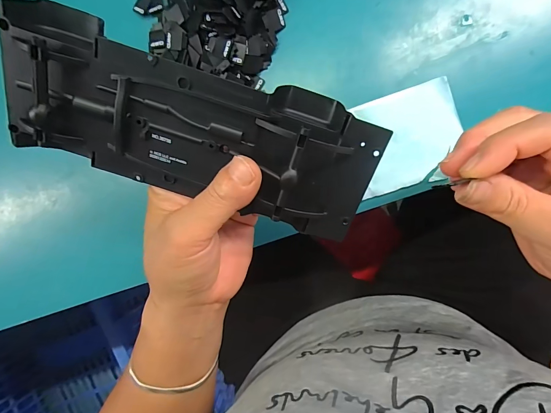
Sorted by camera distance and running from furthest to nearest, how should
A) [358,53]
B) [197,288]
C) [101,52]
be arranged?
1. [358,53]
2. [197,288]
3. [101,52]

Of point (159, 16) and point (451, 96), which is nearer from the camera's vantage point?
point (451, 96)

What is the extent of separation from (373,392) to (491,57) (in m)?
0.249

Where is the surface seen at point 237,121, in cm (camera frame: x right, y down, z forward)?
(-2.0, -4.4, 16.4)

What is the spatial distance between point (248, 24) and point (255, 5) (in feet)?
0.045

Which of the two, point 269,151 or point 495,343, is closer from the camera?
point 269,151

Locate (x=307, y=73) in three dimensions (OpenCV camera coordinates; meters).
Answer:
(0.025, -0.105, 0.251)

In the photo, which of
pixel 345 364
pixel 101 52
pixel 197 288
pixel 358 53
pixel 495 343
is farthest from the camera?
pixel 495 343

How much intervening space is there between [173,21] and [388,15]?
6.45 inches

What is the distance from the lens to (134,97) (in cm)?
16.4

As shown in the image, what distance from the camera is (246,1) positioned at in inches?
9.33

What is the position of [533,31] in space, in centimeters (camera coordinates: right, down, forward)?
(18.6, -12.6, 22.5)

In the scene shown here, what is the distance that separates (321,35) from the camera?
0.249m

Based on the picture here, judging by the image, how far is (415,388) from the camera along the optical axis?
0.201 meters

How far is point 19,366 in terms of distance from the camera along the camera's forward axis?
0.980m

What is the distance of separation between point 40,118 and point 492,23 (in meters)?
0.297

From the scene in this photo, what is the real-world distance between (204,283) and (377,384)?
0.431 ft

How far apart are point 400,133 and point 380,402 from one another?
0.184 meters

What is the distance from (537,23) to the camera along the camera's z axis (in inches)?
8.83

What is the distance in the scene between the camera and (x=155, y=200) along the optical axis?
186mm

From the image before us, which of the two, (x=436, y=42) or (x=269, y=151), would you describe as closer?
(x=269, y=151)

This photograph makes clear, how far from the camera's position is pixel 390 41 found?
0.239 m

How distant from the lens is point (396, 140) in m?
0.239
